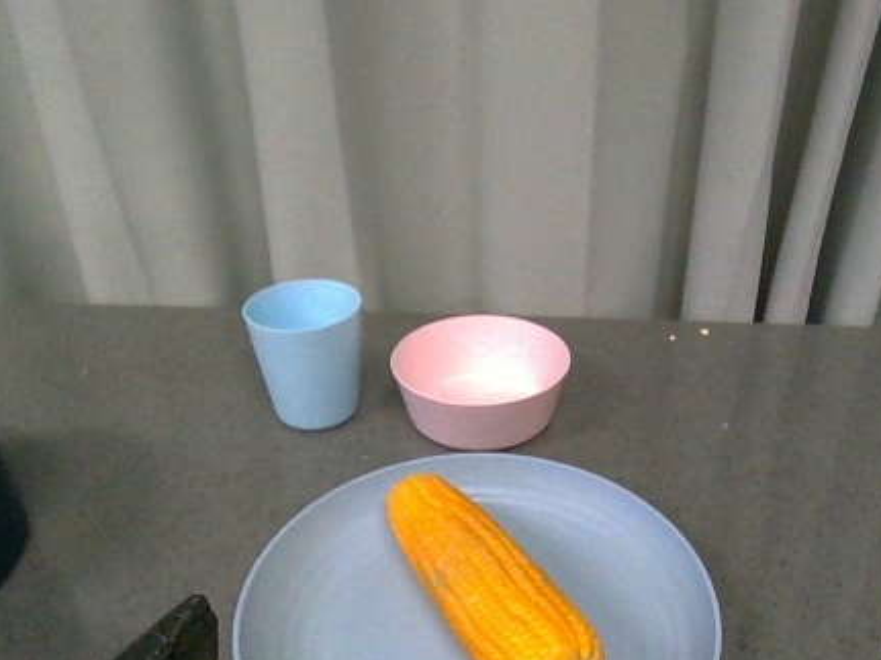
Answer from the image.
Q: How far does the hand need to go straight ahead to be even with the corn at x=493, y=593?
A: 20.0 centimetres forward.
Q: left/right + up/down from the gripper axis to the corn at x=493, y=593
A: 0.4 centimetres left, 17.2 centimetres down.
